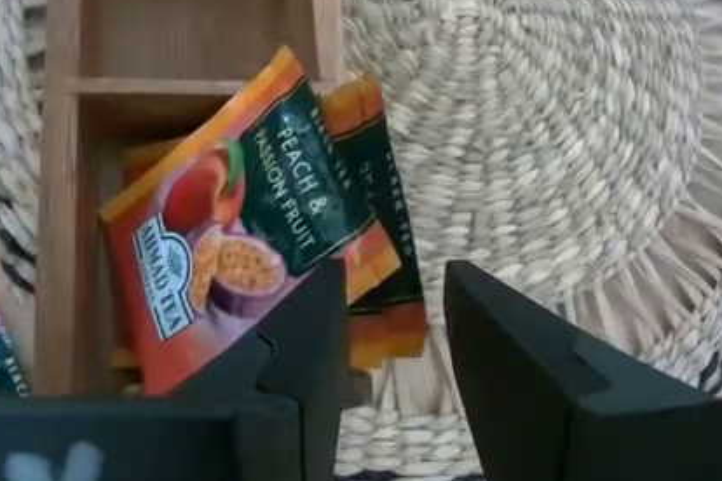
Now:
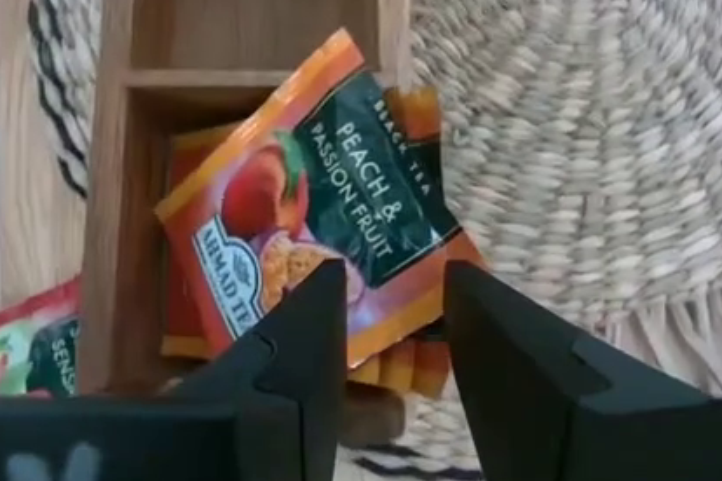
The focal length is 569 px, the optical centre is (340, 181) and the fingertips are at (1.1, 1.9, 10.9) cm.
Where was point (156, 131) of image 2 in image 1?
[99, 139]
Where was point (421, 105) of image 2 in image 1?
[364, 94]
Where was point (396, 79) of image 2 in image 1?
[336, 86]
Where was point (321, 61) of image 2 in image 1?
[271, 73]
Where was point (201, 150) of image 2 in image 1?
[149, 156]
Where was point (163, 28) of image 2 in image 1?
[95, 42]
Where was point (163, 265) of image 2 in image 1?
[100, 263]
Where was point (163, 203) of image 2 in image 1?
[108, 204]
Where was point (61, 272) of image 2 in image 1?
out of view
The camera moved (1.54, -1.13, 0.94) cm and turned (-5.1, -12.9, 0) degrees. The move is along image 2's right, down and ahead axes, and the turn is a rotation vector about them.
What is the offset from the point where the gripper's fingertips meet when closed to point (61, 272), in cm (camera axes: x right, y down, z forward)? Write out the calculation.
In image 1: out of view, so can't triangulate
Estimated depth ≈ 18.5 cm
Right of the camera = (x − centre x) × depth / focal length = (61 − 340) × 18.5 / 569 = -9.1 cm
Down from the camera = (y − centre y) × depth / focal length = (272 − 181) × 18.5 / 569 = 3.0 cm
Offset = (right, down, depth) − fingertips = (-9.1, 3.0, 18.5) − (1.1, 1.9, 10.9) = (-10.2, 1.1, 7.6) cm
Between the fingers? no
